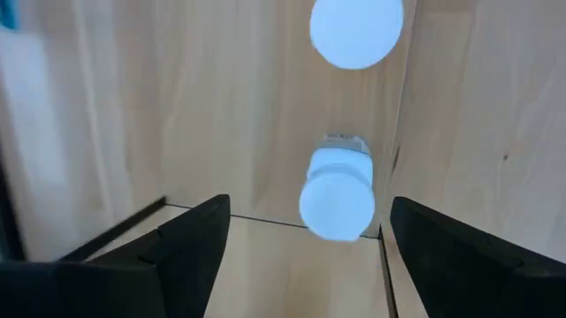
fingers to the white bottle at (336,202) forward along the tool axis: 0.037 m
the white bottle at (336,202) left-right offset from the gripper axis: 0.016 m to the right
